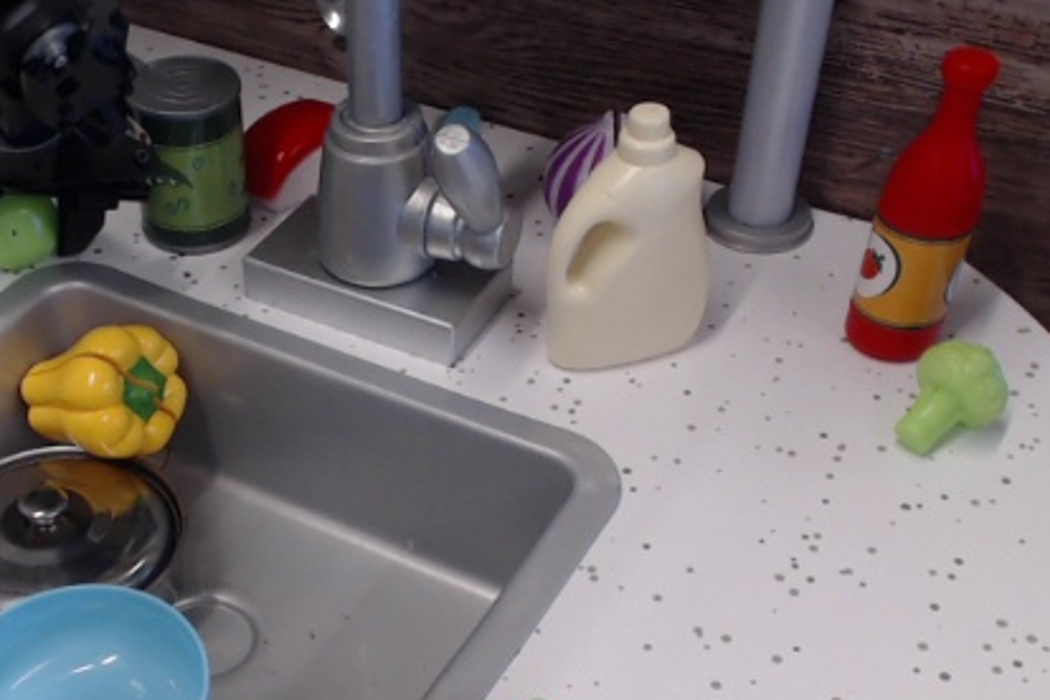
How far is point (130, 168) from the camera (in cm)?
56.2
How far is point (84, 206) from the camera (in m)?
0.57
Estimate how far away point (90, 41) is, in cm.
45.4
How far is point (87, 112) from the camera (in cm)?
50.2
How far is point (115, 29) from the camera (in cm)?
48.6
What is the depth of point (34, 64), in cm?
44.4
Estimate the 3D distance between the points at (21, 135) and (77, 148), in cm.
5.6
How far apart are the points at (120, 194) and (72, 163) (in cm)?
2.8
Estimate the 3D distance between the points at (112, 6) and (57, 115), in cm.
3.9
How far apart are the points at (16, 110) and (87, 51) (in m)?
0.04
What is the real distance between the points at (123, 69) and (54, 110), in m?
0.03
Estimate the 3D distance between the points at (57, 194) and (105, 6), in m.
0.10
